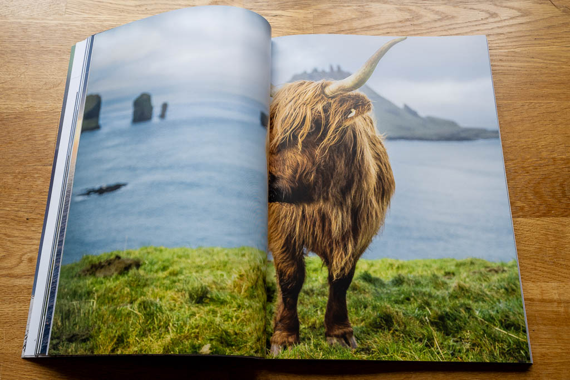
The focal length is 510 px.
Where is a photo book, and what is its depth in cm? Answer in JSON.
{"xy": [279, 197], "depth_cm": 45.7}
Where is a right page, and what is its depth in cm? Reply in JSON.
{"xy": [389, 203], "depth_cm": 46.4}
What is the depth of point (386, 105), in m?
0.49
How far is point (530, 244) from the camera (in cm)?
45.5
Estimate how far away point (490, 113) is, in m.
0.49
